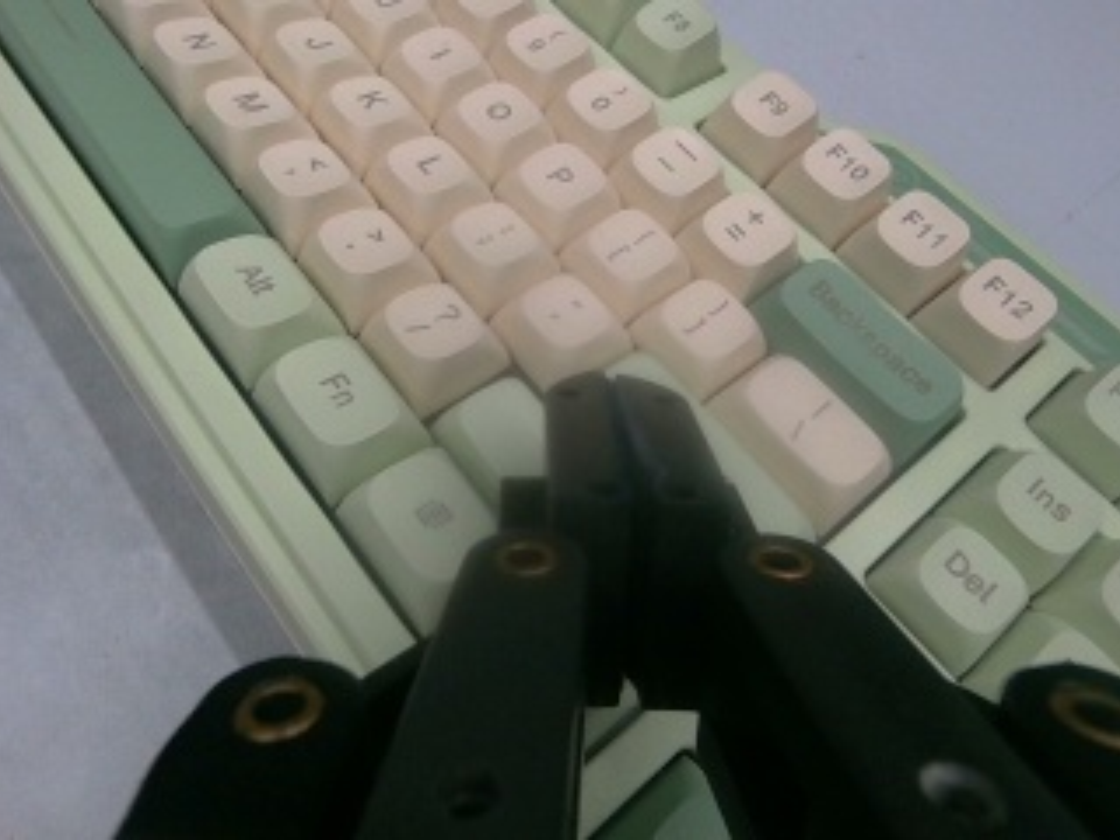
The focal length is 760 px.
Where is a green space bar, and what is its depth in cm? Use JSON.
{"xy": [173, 197], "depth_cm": 12.2}
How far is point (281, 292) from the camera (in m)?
0.116
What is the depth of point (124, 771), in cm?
10.5
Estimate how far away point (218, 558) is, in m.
0.122
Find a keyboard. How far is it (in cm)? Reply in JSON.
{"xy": [393, 208], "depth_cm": 13.2}
